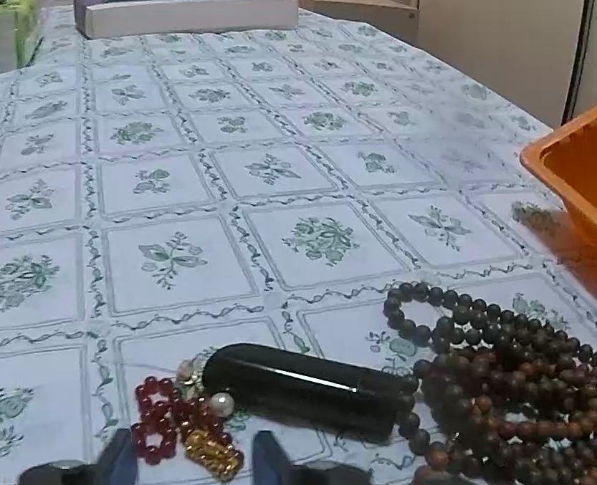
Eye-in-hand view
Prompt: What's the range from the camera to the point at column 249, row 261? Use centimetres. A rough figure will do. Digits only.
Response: 28

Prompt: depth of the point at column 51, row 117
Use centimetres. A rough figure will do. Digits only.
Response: 46

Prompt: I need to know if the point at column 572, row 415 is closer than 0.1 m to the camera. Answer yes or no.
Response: No.

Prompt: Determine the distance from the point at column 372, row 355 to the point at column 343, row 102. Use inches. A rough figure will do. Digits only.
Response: 15

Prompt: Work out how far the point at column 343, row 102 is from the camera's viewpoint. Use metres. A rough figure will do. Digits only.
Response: 0.54

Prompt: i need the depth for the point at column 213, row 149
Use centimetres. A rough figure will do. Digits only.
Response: 41

